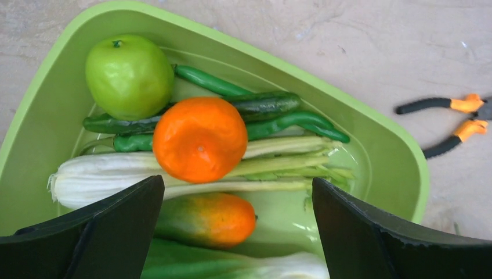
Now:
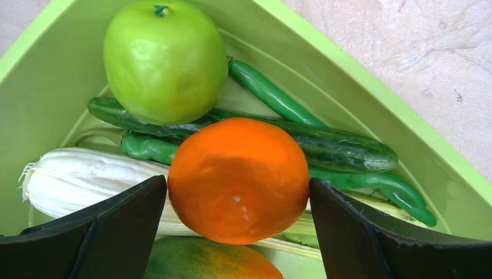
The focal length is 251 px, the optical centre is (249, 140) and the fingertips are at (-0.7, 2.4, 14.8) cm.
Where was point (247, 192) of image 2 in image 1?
[206, 143]
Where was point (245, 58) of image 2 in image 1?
[185, 62]
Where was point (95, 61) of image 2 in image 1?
[81, 91]
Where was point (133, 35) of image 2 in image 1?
[103, 62]
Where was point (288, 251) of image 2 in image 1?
[254, 190]
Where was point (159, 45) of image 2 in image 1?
[121, 64]
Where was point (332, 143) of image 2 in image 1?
[255, 100]
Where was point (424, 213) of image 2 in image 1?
[338, 133]
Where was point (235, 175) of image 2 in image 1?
[195, 134]
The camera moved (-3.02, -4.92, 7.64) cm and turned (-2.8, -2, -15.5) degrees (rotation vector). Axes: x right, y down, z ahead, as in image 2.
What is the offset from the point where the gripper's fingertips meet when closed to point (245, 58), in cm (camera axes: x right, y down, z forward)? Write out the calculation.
Match in image 1: (185, 62)
Lens distortion: small
Without the rotation = (185, 62) rotated by (2.8, 2, 15.5) degrees = (218, 36)
Disparity in x = 218 - 245 = -27 px
Pixels from centre = 218 - 249 = -31 px
Depth = (focal length * move right - pixels from centre * move ahead) / disparity = (251 * (-3.02) - (-31) * 7.64) / (-27) = (-758.02 - (-236.84)) / (-27) = -521.18 / (-27) = 19.3 cm
Right of the camera = (x - centre x) * depth / focal length = (245 - 249) * 19.3 / 251 = -0.3 cm
Down from the camera = (y - centre y) * depth / focal length = (58 - 140) * 19.3 / 251 = -6.3 cm
From the fingertips = (right, down, depth) - fingertips = (-0.3, -6.3, 19.3) - (-0.7, 2.4, 14.8) = (0.4, -8.7, 4.5) cm
Would closing now pinch that exact spot? no
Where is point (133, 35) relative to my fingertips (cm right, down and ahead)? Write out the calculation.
Match in image 1: (103, 62)
Lens distortion: small, but there's too little parallax to triangulate reliably
Depth by eye ≈ 13.6 cm
Right of the camera = (x - centre x) * depth / focal length = (133 - 249) * 13.6 / 251 = -6.3 cm
Down from the camera = (y - centre y) * depth / focal length = (35 - 140) * 13.6 / 251 = -5.7 cm
From the fingertips = (right, down, depth) - fingertips = (-6.3, -5.7, 13.6) - (-0.7, 2.4, 14.8) = (-5.6, -8.1, -1.2) cm
Would closing now pinch that exact spot? no
